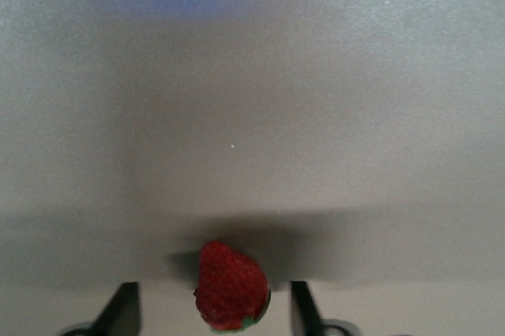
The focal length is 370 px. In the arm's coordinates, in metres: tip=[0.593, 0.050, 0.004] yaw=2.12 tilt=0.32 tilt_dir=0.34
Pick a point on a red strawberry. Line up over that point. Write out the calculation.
Red strawberry: at (233, 293)
Where the gripper would land: (214, 296)
Offset right in the image: about 0.010 m
Offset up in the image: about 0.016 m
Image right, in the arm's axes = (cos(yaw), sin(yaw)) = (cos(2.12), sin(2.12)) = (-0.522, 0.853)
Image up, in the arm's axes = (-sin(yaw), cos(yaw)) = (-0.853, -0.522)
Move = offset right * image right + offset up * image up = 0.010 * (-0.522, 0.853) + 0.016 * (-0.853, -0.522) = (-0.019, 0.000) m
Goal = tip + move = (0.593, 0.050) + (-0.019, 0.000) = (0.574, 0.050) m
Distance to move = sqrt((-0.019)^2 + 0.000^2) = 0.019 m
Already lined up (within 0.02 m)? 0.019 < 0.02, so yes
